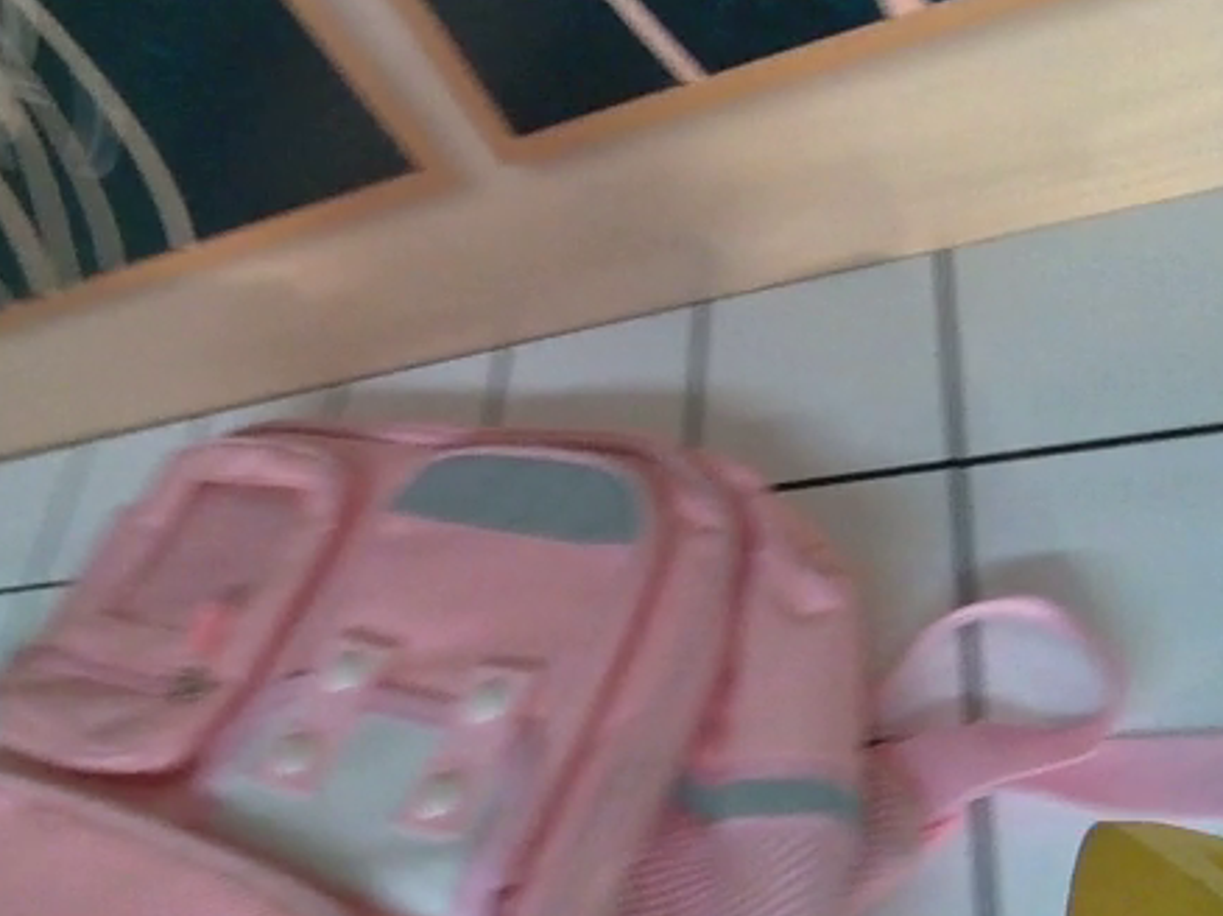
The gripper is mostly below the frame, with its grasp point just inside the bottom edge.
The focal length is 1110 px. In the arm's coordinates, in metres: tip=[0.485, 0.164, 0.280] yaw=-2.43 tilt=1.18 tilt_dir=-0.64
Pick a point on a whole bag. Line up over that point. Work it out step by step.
Whole bag: pixel (409, 749)
Spot straight below the gripper: below the image
Gap right in the image ~ -0.135 m
Gap up in the image ~ 0.115 m
Image right, in the arm's axes = (cos(yaw), sin(yaw)) = (cos(-2.43), sin(-2.43)) = (-0.757, -0.653)
Image up, in the arm's axes = (-sin(yaw), cos(yaw)) = (0.653, -0.757)
Move = gap right * image right + gap up * image up = -0.135 * (-0.757, -0.653) + 0.115 * (0.653, -0.757) = (0.177, 0.001) m
Goal = tip + move = (0.485, 0.164) + (0.177, 0.001) = (0.662, 0.165) m
Distance to move = sqrt(0.177**2 + 0.001**2) = 0.177 m
Lined up to begin with (within 0.02 m)? 0.177 >= 0.02, so no
